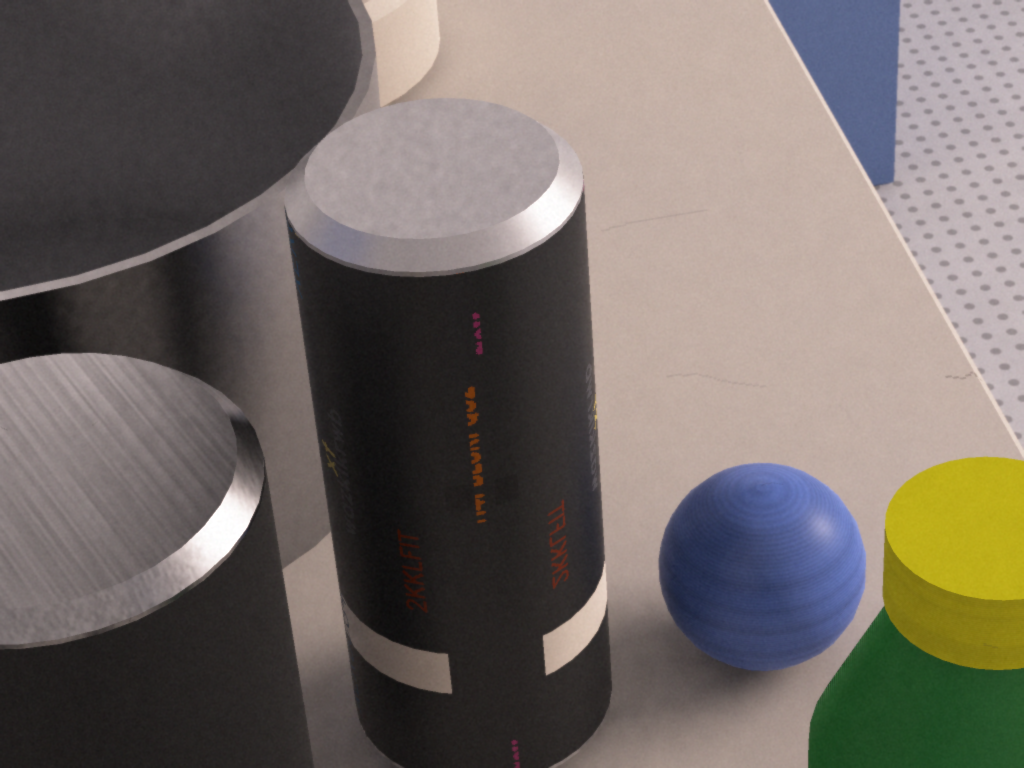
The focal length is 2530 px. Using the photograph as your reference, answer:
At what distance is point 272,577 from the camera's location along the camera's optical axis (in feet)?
1.412

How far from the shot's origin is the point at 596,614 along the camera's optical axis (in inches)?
19.57

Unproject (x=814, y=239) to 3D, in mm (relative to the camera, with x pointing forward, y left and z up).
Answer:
(652, -78, 37)

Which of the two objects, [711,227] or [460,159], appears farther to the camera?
[711,227]

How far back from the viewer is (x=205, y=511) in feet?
1.353

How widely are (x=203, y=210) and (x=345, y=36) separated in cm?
9.9

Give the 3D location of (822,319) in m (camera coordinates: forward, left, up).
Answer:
(0.625, -0.077, 0.016)

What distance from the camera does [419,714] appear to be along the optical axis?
495 millimetres

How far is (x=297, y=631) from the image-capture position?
21.61 inches

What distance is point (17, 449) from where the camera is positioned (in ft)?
1.405

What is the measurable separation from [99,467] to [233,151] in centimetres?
23.8

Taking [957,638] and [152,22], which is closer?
[957,638]

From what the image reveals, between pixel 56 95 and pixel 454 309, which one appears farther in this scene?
pixel 56 95

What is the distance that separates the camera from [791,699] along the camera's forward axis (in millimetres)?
523

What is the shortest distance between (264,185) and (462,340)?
0.738 feet

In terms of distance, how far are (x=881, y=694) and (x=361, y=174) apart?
5.54 inches

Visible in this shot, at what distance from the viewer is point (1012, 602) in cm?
33.9

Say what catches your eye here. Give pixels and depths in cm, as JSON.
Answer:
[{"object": "can", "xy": [457, 429], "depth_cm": 44.8}]
